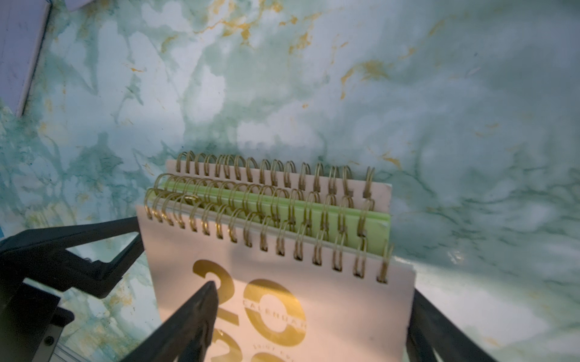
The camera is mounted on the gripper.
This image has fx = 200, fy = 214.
[INFO] lens-to-pixel x=208, y=114 distance: 5.4 in
[INFO] range to pixel x=153, y=274: 5.1 in
[INFO] pixel x=144, y=214 distance from viewpoint: 4.7 in
